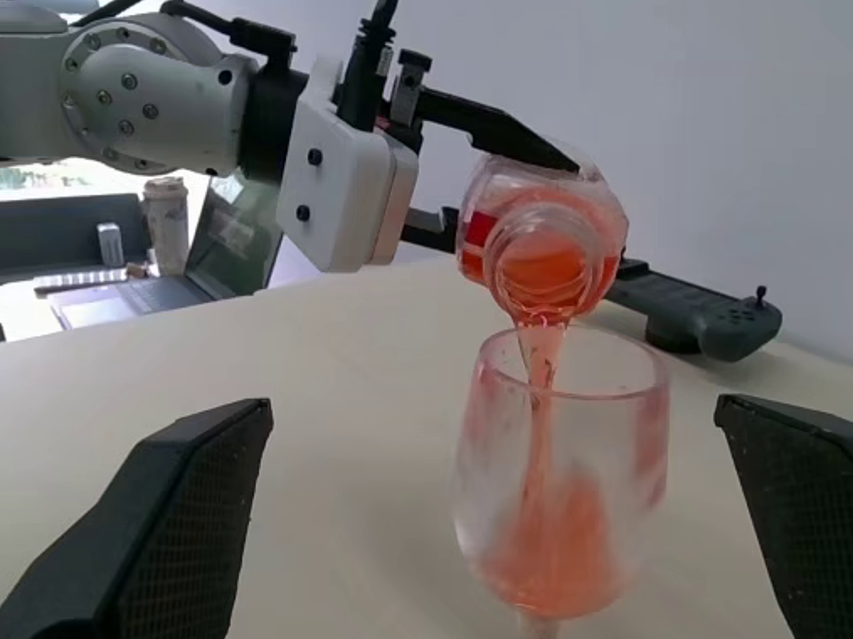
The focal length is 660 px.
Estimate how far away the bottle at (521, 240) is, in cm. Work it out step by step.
Real size ≈ 6.0 cm
Opposite edges: (458, 238), (623, 244)
Size in pixels = sqrt((623 - 458)^2 + (244 - 238)^2) = 165 px
Depth = focal length * real size / size in pixels = 660 * 6.0 / 165 = 24.0 cm
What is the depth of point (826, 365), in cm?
62.1
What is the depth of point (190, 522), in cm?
7.2
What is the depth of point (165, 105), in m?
0.250
